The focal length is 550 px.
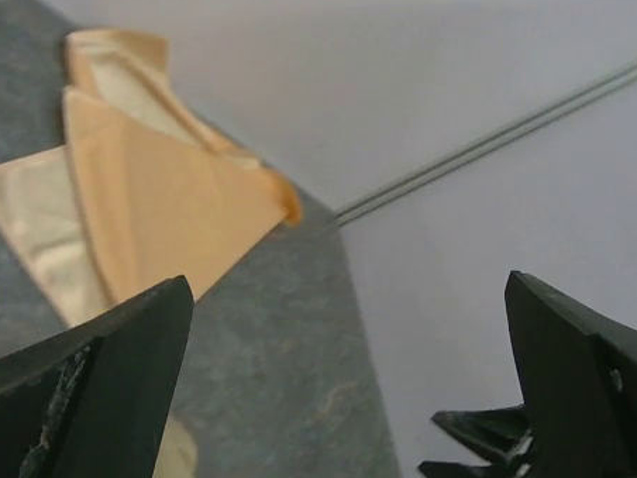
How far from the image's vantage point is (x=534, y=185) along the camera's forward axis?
975 millimetres

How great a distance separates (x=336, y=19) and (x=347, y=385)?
537mm

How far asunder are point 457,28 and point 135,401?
793mm

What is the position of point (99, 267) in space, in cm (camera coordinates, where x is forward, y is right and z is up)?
(52.6, -20.3, -2.6)

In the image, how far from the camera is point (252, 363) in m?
0.674

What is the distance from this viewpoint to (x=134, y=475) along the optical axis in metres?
0.116

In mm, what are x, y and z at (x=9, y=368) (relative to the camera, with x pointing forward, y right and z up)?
(88, -48, -20)

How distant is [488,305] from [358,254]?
11.35 inches

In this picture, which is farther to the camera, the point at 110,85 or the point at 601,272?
the point at 601,272

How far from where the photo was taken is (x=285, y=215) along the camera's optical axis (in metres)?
0.921

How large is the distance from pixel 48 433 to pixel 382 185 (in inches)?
41.13

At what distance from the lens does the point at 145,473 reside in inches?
4.79

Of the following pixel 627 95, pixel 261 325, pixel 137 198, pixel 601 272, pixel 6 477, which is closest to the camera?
pixel 6 477

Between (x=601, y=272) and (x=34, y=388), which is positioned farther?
(x=601, y=272)

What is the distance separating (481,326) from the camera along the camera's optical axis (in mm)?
940

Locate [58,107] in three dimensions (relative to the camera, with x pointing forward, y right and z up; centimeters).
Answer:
(57.0, -26.3, 13.3)

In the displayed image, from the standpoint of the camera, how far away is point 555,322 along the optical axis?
113 millimetres

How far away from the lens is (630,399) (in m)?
0.082

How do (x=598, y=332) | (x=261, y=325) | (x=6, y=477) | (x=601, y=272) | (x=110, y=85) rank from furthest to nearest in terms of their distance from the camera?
(x=601, y=272)
(x=261, y=325)
(x=110, y=85)
(x=598, y=332)
(x=6, y=477)

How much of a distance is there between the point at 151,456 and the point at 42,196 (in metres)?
0.445

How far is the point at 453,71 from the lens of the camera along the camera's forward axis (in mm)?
865

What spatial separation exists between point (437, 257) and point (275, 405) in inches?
18.85
